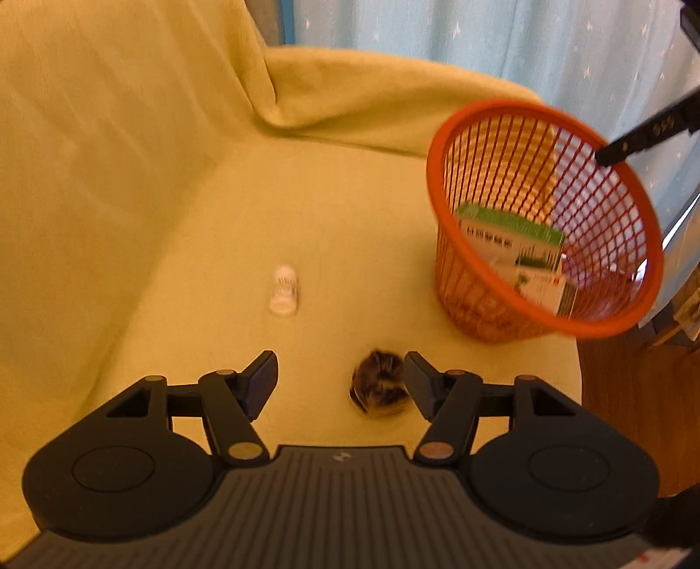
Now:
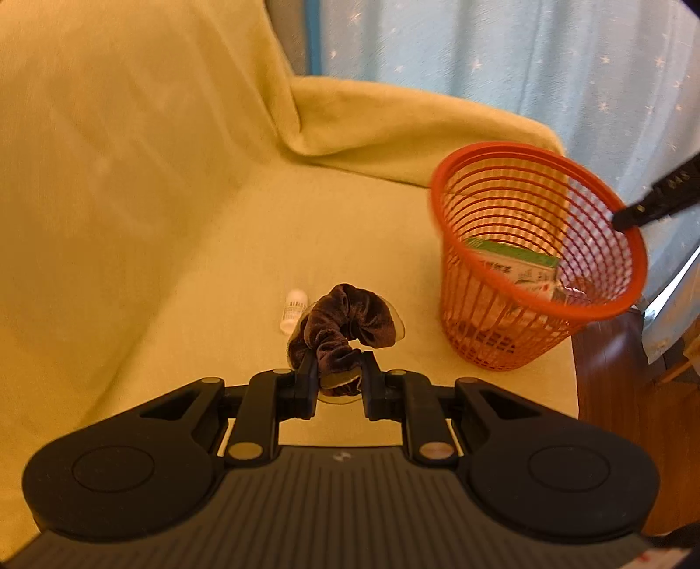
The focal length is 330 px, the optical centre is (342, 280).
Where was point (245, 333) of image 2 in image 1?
[232, 317]
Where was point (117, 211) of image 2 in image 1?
[88, 197]
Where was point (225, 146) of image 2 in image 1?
[199, 123]
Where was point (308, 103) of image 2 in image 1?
[283, 74]
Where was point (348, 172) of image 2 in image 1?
[328, 143]
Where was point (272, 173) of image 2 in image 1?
[249, 148]
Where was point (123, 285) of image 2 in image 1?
[99, 277]
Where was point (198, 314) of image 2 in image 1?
[181, 301]
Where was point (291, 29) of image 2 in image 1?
[263, 1]
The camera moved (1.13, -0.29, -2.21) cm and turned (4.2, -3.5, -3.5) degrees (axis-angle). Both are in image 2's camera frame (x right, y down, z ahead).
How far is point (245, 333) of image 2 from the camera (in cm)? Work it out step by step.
Same point in image 1: (232, 317)
Lens distortion: small
Corrected for the turn = (232, 317) rotated by (-4.2, 3.5, 3.5) degrees = (250, 335)
Disparity in x = 250 - 245 = 5 px, too small to triangulate
Estimated depth: about 35.0 cm
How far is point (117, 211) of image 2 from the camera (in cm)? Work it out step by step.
Same point in image 1: (88, 197)
Lens distortion: too large to triangulate
Estimated depth: about 26.8 cm
